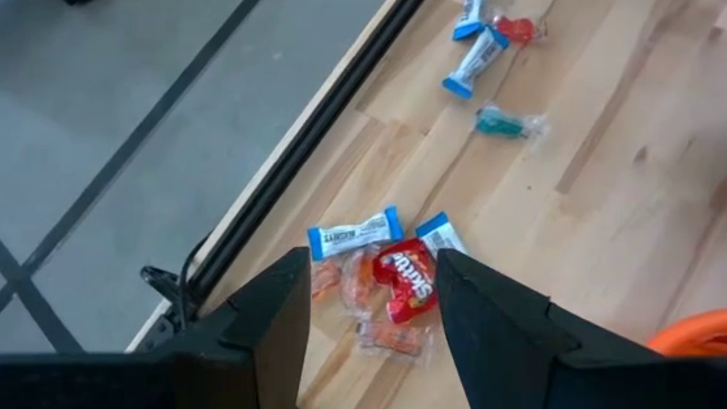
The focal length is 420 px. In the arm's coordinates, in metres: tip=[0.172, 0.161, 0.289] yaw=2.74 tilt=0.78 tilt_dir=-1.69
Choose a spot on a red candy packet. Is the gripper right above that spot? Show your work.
Red candy packet: pixel (403, 267)
Spot straight below the gripper: (437, 338)
Error right in the image ≈ -0.023 m
Error up in the image ≈ 0.059 m
Image right, in the arm's axes = (cos(yaw), sin(yaw)) = (cos(2.74), sin(2.74)) = (-0.920, 0.391)
Image up, in the arm's axes = (-sin(yaw), cos(yaw)) = (-0.391, -0.920)
Move = error right · image right + error up · image up = -0.023 · (-0.920, 0.391) + 0.059 · (-0.391, -0.920) = (-0.002, -0.063) m
New position = tip + move = (0.172, 0.161) + (-0.002, -0.063) = (0.170, 0.098) m
Distance to move = √((-0.002)² + (-0.063)²) = 0.063 m
Lined up (within 0.02 m)? 0.063 ≥ 0.02, so no
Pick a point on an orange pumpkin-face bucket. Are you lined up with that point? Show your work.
Orange pumpkin-face bucket: pixel (711, 333)
Spot straight below the gripper: (437, 338)
Error right in the image ≈ 0.148 m
Error up in the image ≈ -0.008 m
Image right, in the arm's axes = (cos(yaw), sin(yaw)) = (cos(2.74), sin(2.74)) = (-0.920, 0.391)
Image up, in the arm's axes = (-sin(yaw), cos(yaw)) = (-0.391, -0.920)
Move = error right · image right + error up · image up = 0.148 · (-0.920, 0.391) + (-0.008) · (-0.391, -0.920) = (-0.133, 0.065) m
New position = tip + move = (0.172, 0.161) + (-0.133, 0.065) = (0.039, 0.226) m
Distance to move = √((-0.133)² + 0.065²) = 0.148 m
Lined up (within 0.02 m)? 0.148 ≥ 0.02, so no
